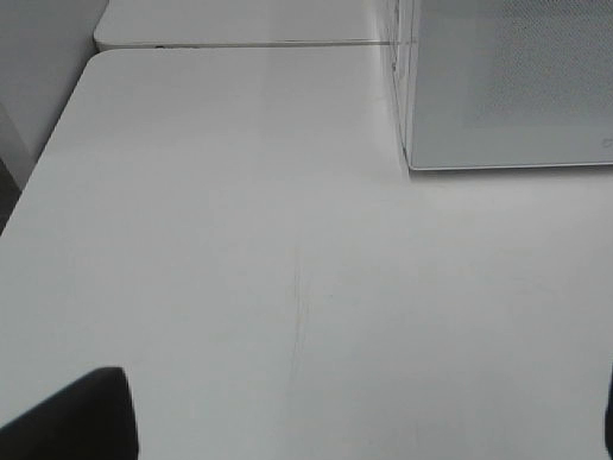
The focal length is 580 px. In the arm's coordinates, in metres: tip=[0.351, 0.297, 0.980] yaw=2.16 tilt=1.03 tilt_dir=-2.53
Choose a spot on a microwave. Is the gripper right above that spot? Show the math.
Microwave: pixel (505, 82)
Going straight down, the gripper lands: below the image
Error right in the image: about 0.104 m
Error up in the image: about 0.367 m
Image right, in the arm's axes = (cos(yaw), sin(yaw)) = (cos(2.16), sin(2.16)) = (-0.556, 0.831)
Image up, in the arm's axes = (-sin(yaw), cos(yaw)) = (-0.831, -0.556)
Move = error right * image right + error up * image up = 0.104 * (-0.556, 0.831) + 0.367 * (-0.831, -0.556) = (-0.363, -0.118) m
Target = tip + move = (0.351, 0.297) + (-0.363, -0.118) = (-0.012, 0.179) m
Length of the move = sqrt((-0.363)^2 + (-0.118)^2) = 0.382 m
Lined up (within 0.02 m)? 0.382 >= 0.02, so no
